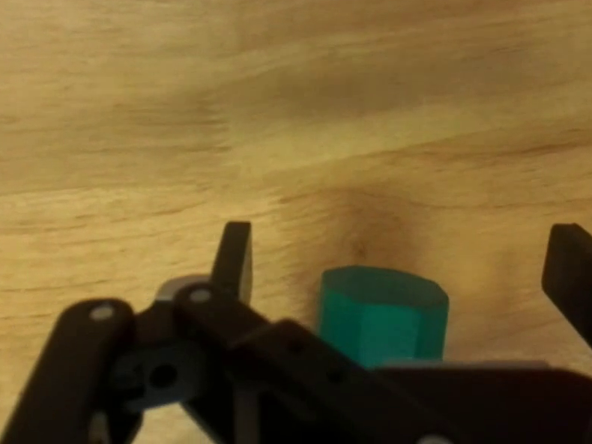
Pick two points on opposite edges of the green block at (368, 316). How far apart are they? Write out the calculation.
Physical size ≈ 3.7 cm
Opposite edges: (316, 311), (446, 324)
Apparent size = sqrt((446 - 316)^2 + (324 - 311)^2) = 131 px
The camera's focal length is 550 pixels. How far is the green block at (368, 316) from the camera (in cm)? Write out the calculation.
Distance from the camera = focal length * physical size / apparent size = 550 * 3.7 / 131 = 15.5 cm
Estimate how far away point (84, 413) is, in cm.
8.2
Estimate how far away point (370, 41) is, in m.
0.179
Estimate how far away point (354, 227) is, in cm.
18.6
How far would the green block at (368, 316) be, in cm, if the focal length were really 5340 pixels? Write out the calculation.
Distance from the camera = focal length * physical size / apparent size = 5340 * 3.7 / 131 = 150.8 cm
